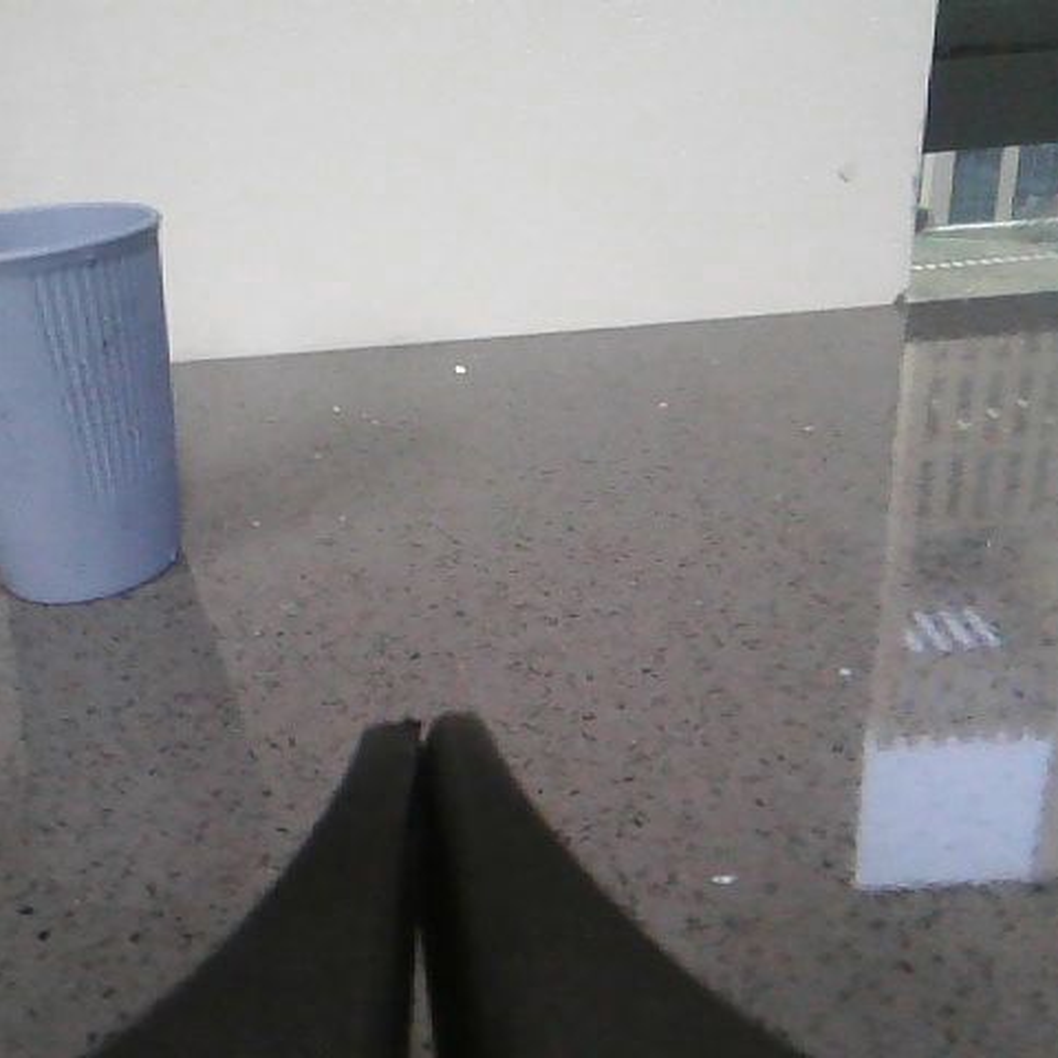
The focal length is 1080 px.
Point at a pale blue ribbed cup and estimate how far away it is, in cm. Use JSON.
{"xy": [27, 318], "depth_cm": 28.7}
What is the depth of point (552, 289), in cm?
57.4
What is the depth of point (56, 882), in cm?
22.3
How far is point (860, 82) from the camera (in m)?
0.53
